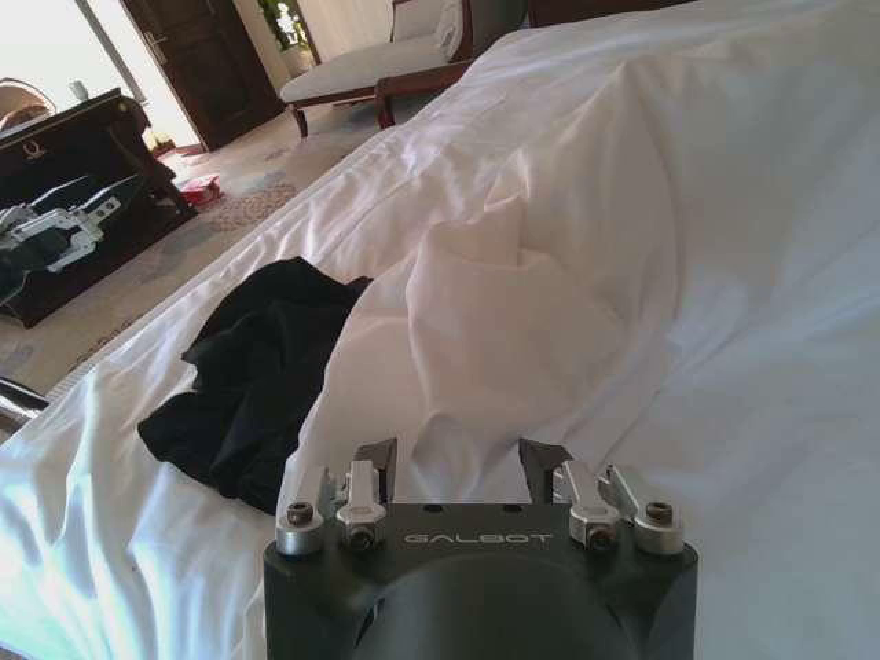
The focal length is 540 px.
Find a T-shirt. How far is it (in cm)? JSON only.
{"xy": [255, 371], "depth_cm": 54.9}
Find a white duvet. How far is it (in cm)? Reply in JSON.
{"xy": [481, 316], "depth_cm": 23.8}
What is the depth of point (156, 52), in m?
4.234
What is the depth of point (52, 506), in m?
0.585
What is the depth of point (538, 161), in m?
0.304
